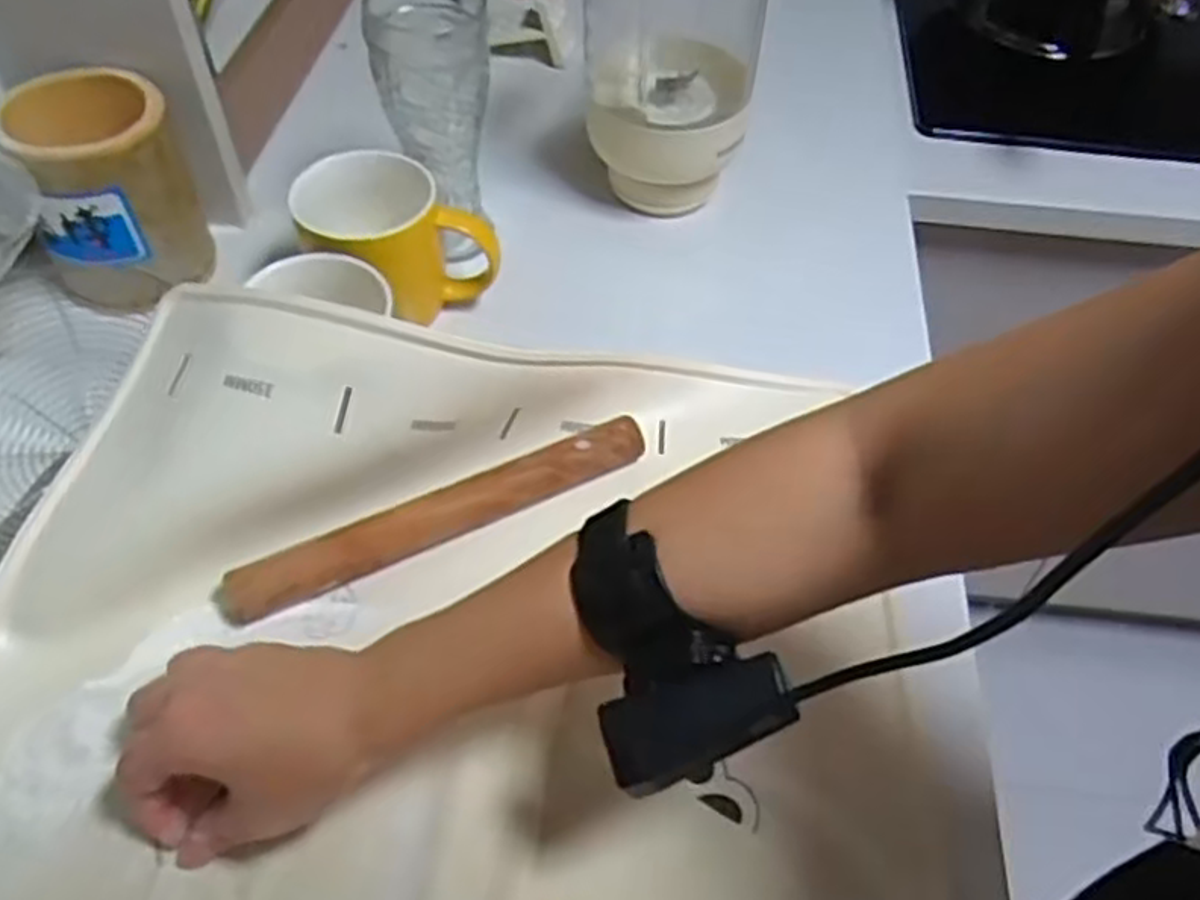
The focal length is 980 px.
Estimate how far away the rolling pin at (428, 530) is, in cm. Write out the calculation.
Endpoints: (218, 605), (643, 436)
Actual size ≈ 24.0 cm
Apparent size = √((643 - 218)² + (605 - 436)²) = 457 px
Depth = focal length · actual size / apparent size = 980 · 24.0 / 457 = 51.5 cm
